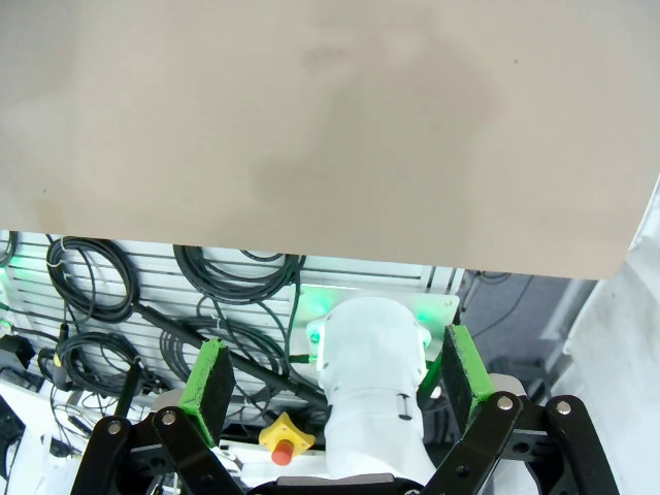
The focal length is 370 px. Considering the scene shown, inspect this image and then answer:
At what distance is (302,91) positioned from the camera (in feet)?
0.797

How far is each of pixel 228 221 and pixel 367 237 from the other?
0.117m

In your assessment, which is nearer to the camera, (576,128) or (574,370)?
(576,128)

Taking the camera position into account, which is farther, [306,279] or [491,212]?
[306,279]

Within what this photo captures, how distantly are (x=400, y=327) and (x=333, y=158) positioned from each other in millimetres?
297

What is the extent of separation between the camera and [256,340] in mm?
584

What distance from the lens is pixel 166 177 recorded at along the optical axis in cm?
28.4

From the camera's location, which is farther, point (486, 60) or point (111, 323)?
point (111, 323)

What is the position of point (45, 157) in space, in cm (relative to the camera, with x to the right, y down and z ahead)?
(-26.9, -9.4, 27.2)

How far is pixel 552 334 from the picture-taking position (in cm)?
161.8

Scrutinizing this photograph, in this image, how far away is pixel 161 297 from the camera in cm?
55.4

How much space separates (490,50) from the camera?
21.6cm

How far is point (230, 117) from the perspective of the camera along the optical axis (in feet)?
0.836

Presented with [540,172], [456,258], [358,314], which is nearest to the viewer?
[540,172]

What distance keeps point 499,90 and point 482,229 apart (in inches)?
4.60

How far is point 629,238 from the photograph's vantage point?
0.957 feet

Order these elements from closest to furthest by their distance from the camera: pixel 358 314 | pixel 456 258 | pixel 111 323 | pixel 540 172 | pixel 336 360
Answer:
pixel 540 172 → pixel 456 258 → pixel 336 360 → pixel 358 314 → pixel 111 323

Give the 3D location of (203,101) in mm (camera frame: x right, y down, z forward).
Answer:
(-93, -114, 248)

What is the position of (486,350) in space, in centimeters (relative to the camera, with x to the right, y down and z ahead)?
(75.7, 45.4, 168.4)

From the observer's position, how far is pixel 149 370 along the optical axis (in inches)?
25.92

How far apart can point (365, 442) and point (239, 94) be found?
34.4 centimetres

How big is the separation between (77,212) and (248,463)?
0.669 meters

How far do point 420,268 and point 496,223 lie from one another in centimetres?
21.1
